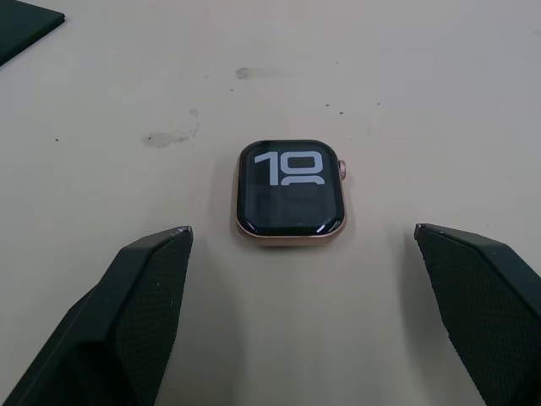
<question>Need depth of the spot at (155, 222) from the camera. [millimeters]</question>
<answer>110 mm</answer>
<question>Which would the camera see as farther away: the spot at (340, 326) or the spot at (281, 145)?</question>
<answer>the spot at (281, 145)</answer>
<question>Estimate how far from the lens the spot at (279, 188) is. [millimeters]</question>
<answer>105 mm</answer>
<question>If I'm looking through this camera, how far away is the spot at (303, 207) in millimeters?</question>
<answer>101 mm</answer>
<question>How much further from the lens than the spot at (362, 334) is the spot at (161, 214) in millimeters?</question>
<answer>21 mm</answer>
